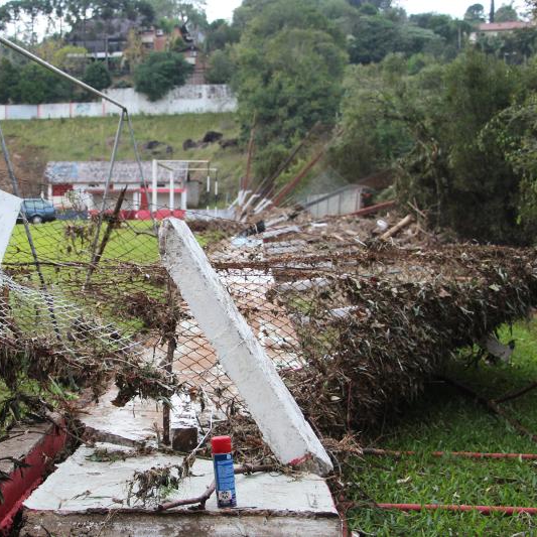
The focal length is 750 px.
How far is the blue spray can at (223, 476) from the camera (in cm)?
271.9
